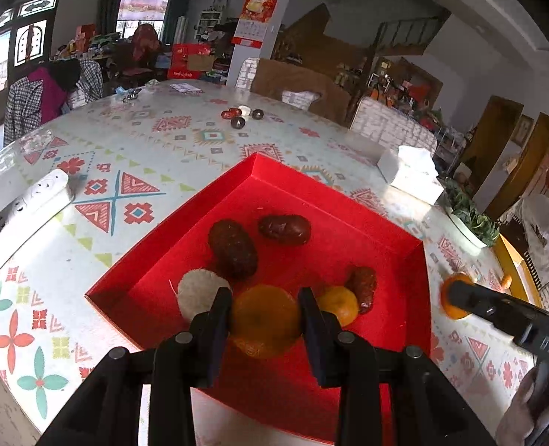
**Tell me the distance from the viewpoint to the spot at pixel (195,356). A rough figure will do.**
7 cm

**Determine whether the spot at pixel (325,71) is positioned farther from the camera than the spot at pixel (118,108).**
Yes

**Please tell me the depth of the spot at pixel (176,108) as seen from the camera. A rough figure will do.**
42 cm

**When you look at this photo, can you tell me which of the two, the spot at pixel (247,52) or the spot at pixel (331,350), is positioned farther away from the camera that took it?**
The spot at pixel (247,52)

